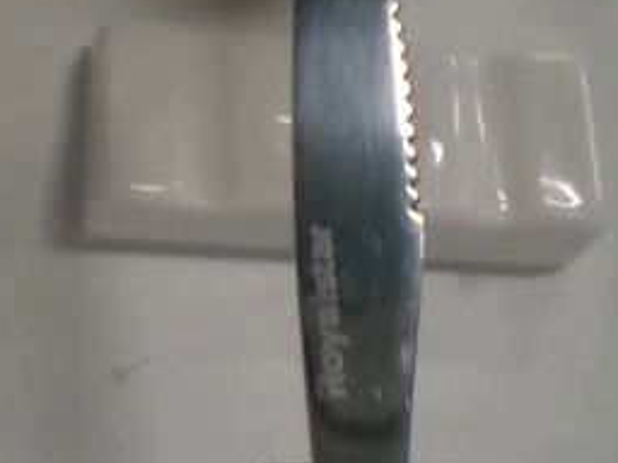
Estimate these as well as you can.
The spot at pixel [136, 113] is 1.8cm above the work surface.
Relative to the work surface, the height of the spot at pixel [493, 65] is 1.6cm.
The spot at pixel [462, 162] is 1.9cm above the work surface.
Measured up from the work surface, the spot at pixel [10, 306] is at 0.0cm.
